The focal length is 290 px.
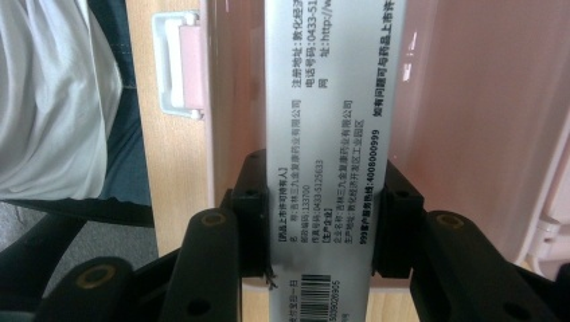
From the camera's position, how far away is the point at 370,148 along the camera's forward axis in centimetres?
7.3

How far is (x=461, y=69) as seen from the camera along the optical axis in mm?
202

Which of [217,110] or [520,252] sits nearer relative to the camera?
[217,110]

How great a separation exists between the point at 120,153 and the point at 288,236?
0.911ft

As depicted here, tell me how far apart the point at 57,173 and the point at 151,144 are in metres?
0.127

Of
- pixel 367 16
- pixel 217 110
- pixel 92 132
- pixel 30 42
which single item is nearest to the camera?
pixel 367 16

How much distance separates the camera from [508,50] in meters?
0.164

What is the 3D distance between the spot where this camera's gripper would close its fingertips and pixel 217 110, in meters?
0.049

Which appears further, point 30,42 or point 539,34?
point 30,42

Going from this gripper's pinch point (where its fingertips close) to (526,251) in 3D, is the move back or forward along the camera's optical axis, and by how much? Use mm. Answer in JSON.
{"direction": "forward", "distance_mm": 34}

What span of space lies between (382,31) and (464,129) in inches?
6.47

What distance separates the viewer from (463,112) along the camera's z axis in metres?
0.198

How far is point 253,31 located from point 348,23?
0.176 metres

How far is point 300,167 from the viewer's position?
7.5 centimetres

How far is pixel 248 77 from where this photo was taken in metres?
0.231

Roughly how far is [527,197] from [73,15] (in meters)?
0.325

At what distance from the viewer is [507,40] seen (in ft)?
0.544

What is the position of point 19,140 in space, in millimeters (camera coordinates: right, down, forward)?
(-228, -18, 249)

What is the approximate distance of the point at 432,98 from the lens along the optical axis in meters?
0.235

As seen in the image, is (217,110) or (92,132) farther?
(92,132)

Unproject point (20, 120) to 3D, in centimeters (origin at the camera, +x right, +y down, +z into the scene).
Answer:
(-21.5, -3.3, 23.6)

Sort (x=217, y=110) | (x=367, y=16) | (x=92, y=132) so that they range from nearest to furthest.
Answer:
(x=367, y=16) < (x=217, y=110) < (x=92, y=132)

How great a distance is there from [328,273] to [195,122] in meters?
0.197

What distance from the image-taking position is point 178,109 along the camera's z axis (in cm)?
14.3

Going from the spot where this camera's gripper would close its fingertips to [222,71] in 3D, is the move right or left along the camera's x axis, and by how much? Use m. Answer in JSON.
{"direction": "left", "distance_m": 0.037}

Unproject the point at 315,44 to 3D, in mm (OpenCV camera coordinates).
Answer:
(7, -26, 66)

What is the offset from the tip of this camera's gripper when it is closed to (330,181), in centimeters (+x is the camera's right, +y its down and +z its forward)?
(0.3, -0.1, -3.6)
